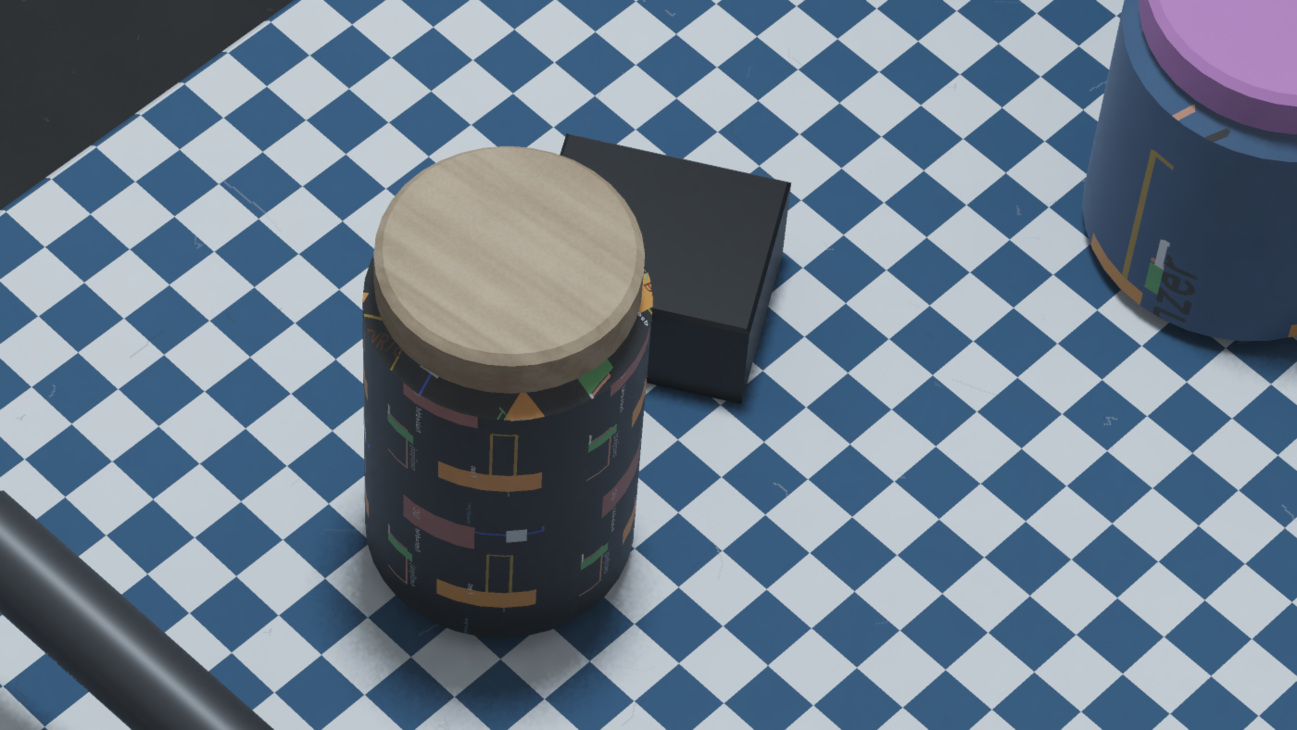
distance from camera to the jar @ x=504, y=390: 1004 millimeters
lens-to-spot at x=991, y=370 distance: 1150 millimeters
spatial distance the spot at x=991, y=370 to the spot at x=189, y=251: 213 millimeters
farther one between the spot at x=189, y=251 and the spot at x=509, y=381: the spot at x=189, y=251
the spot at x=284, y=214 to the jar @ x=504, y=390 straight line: 181 millimeters
